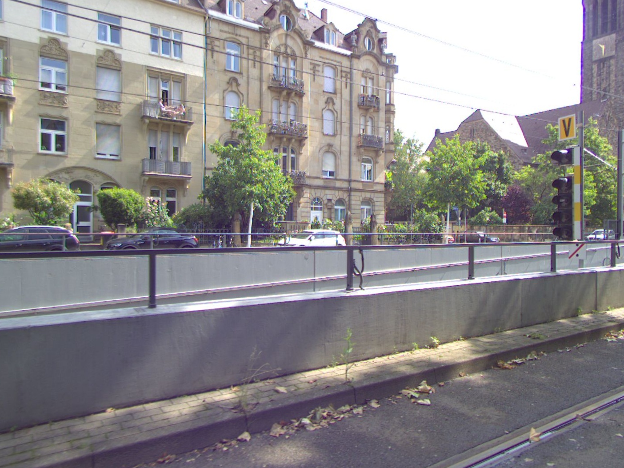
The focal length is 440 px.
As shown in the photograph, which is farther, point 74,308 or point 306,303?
point 306,303

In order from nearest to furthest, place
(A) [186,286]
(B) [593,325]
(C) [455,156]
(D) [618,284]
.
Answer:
(B) [593,325] < (D) [618,284] < (A) [186,286] < (C) [455,156]

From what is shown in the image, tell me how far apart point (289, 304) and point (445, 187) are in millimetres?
20549

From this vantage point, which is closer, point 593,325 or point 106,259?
point 593,325

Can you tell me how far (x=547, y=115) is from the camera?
7876 millimetres

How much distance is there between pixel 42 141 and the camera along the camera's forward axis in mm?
30144

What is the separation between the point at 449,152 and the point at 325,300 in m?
21.3

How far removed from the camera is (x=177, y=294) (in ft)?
36.8

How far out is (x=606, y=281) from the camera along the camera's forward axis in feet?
24.9

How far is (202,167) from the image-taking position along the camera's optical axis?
31.4 m

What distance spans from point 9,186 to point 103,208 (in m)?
5.78

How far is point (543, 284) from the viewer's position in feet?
21.2

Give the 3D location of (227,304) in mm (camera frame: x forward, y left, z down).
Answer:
(12153, 2371, 1878)

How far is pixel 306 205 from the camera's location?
36.6 metres

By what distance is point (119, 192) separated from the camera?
24.5m

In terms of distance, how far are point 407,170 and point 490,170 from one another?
10.4 meters

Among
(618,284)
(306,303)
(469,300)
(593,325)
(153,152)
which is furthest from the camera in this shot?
(153,152)

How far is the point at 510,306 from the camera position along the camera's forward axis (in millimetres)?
5996

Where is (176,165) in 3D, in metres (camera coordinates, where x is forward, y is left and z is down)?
(29.45, 9.25, -4.49)

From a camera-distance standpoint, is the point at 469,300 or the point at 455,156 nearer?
the point at 469,300

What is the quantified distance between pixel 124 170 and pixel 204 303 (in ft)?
64.9

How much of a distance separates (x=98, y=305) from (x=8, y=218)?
61.9ft

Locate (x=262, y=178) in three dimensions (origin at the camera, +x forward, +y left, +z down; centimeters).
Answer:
(2242, 257, -276)
